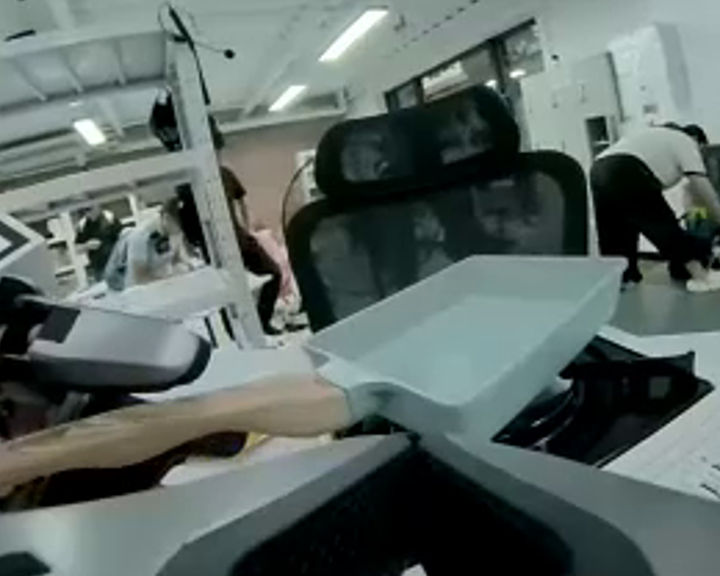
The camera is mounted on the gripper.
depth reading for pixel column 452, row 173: 0.67 metres
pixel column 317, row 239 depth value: 0.75 metres
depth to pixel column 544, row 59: 3.53 metres
